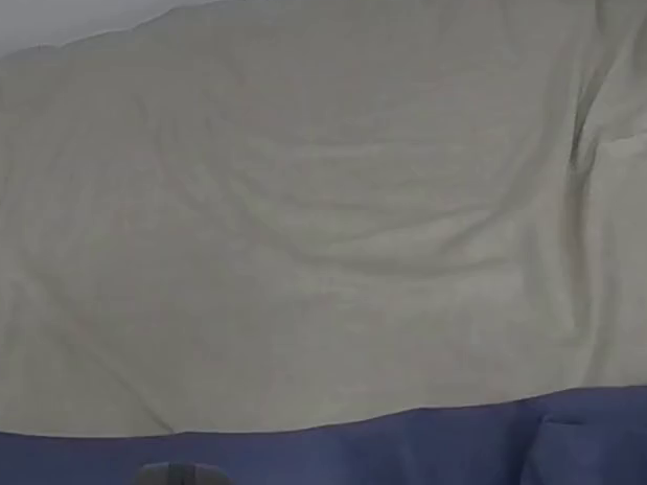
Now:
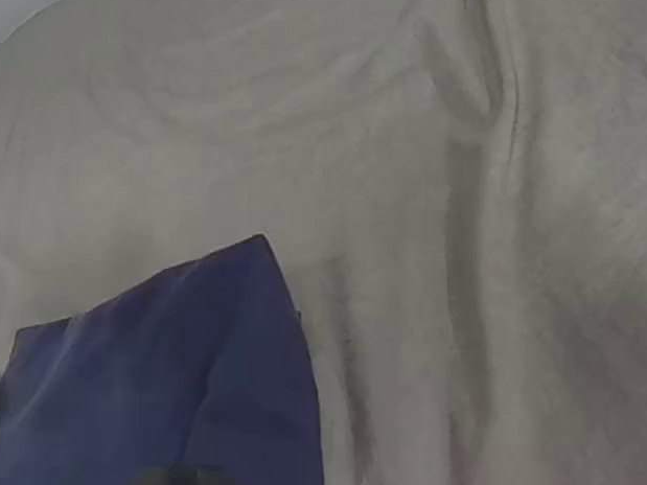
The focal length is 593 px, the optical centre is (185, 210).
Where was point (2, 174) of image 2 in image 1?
[42, 189]
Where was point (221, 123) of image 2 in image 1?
[302, 238]
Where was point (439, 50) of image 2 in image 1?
[531, 250]
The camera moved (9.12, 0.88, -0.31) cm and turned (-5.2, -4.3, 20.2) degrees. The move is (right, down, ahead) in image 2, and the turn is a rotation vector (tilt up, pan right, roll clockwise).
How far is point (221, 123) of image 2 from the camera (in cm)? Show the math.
In image 1: (302, 238)
Lens distortion: small
Without the rotation = (302, 238) rotated by (5.2, 4.3, -20.2) degrees = (342, 134)
Parallax in x = 342 - 221 = 121 px
Pixels from centre = 342 - 185 = 157 px
Depth = (focal length × move right - pixels from centre × move ahead) / parallax = (593 × 9.12 - 157 × (-0.31)) / 121 = (5408.16 - (-48.67)) / 121 = 5456.83 / 121 = 45.1 cm
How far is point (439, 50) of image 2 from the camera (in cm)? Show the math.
In image 1: (531, 250)
Lens distortion: too large to triangulate
Depth ≈ 34.1 cm
